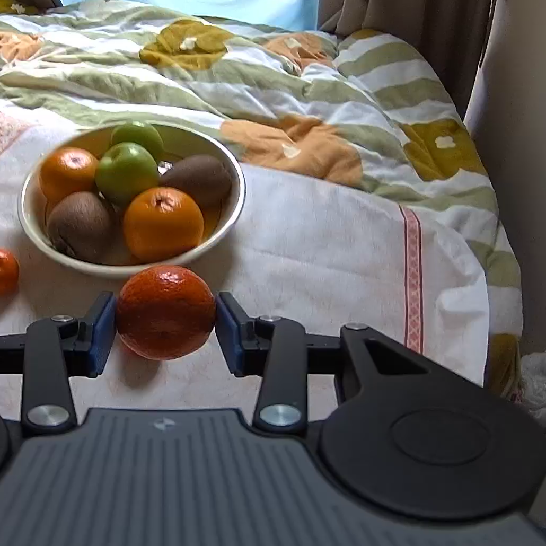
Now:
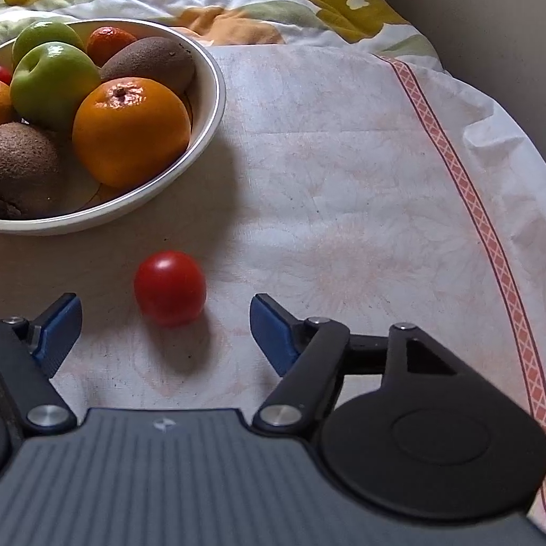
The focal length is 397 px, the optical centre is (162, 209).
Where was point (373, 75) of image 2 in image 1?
[384, 227]
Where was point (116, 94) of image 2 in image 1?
[156, 200]
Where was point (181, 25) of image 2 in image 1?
[280, 127]
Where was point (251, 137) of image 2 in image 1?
[253, 252]
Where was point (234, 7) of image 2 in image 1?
[331, 123]
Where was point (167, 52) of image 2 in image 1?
[211, 171]
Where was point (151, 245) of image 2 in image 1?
hidden
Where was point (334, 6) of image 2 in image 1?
[424, 140]
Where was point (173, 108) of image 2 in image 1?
[192, 220]
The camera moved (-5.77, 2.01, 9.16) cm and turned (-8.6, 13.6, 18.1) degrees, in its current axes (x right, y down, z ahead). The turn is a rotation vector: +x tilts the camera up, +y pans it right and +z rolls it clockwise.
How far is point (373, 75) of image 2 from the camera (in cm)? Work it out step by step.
Same point in image 1: (384, 227)
Lens distortion: too large to triangulate
Depth ≈ 27.6 cm
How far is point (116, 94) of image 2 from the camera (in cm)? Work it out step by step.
Same point in image 1: (156, 200)
Lens distortion: small
Corrected for the turn = (156, 200) rotated by (8.6, -13.6, -18.1) degrees = (48, 157)
Disparity in x = 48 − 116 = -68 px
Pixels from centre = 48 − 162 = -114 px
Depth = (focal length × move right − pixels from centre × move ahead) ÷ disparity = (397 × (-5.77) − (-114) × 9.16) ÷ (-68) = (-2290.69 − (-1044.24)) ÷ (-68) = -1246.45 ÷ (-68) = 18.3 cm
